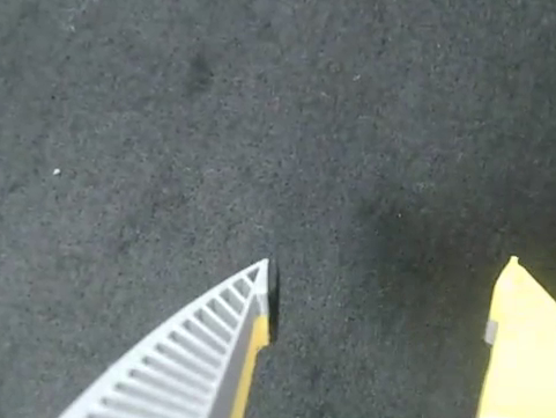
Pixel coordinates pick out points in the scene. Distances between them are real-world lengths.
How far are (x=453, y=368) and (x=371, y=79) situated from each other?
0.100 metres

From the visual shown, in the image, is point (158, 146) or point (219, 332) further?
point (158, 146)

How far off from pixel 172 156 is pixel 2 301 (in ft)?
0.248

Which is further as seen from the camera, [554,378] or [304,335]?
[304,335]

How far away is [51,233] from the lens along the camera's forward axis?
18.0 cm

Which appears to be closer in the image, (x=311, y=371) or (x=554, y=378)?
(x=554, y=378)

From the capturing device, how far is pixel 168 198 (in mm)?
177

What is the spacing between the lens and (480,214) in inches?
6.75

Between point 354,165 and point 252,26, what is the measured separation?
5.6 centimetres

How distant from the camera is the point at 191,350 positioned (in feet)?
0.330

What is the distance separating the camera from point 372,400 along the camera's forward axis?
0.584ft

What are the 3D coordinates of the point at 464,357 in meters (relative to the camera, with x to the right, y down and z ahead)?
(0.062, 0.049, 0.175)

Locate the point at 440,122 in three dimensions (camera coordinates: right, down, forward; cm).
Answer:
(5.3, -2.8, 17.0)

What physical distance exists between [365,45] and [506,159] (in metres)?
0.059

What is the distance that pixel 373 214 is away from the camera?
0.173 m

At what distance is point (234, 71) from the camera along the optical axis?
6.80 inches

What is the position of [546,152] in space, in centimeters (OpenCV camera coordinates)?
(8.8, -1.9, 16.9)

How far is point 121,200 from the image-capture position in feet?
0.584

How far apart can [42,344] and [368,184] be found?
12.2cm

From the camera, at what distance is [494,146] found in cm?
17.0

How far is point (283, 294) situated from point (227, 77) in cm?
7.5
